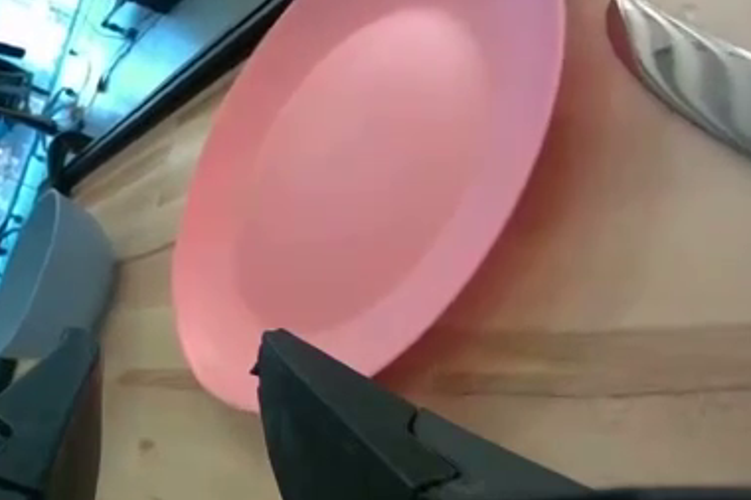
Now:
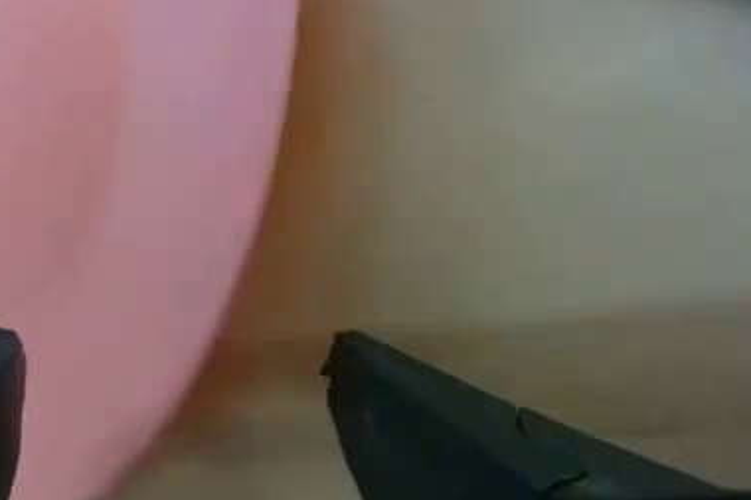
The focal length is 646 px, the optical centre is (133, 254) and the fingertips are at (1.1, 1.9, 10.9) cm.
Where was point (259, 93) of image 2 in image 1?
[512, 188]
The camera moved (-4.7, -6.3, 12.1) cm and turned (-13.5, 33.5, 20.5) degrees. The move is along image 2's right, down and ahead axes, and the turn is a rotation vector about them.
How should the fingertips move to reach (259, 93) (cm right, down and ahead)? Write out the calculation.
In image 1: (512, 188)
Lens distortion: small
Without the rotation = (512, 188) rotated by (13.5, -33.5, -20.5) degrees = (44, -12)
Shift in x = 44 − 259 = -215 px
Pixels from centre = 44 − 133 = -89 px
Depth = (focal length × move right − pixels from centre × move ahead) ÷ shift = (646 × (-4.7) − (-89) × 12.1) ÷ (-215) = (-3036.2 − (-1076.9)) ÷ (-215) = -1959.3 ÷ (-215) = 9.1 cm
Right of the camera = (x − centre x) × depth ÷ focal length = (259 − 133) × 9.1 ÷ 646 = 1.8 cm
Down from the camera = (y − centre y) × depth ÷ focal length = (93 − 254) × 9.1 ÷ 646 = -2.3 cm
Offset = (right, down, depth) − fingertips = (1.8, -2.3, 9.1) − (1.1, 1.9, 10.9) = (0.7, -4.2, -1.8) cm
Would the fingertips close on that exact spot? no
